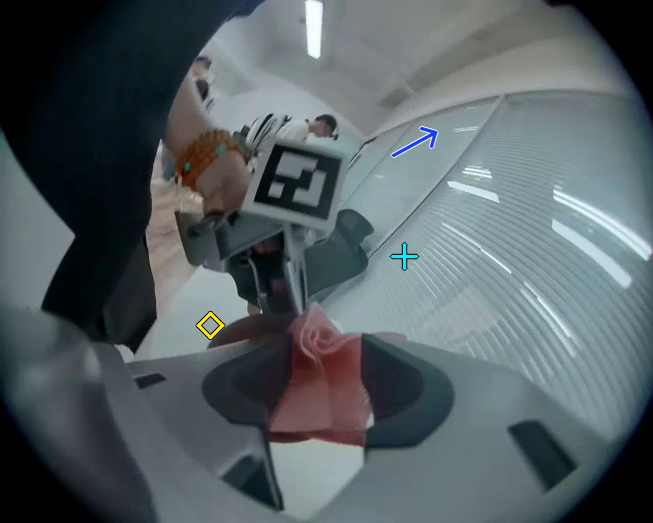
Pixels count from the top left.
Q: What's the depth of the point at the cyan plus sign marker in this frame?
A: roughly 615 mm
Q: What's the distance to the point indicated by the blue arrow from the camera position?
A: roughly 790 mm
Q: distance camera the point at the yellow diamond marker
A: roughly 312 mm
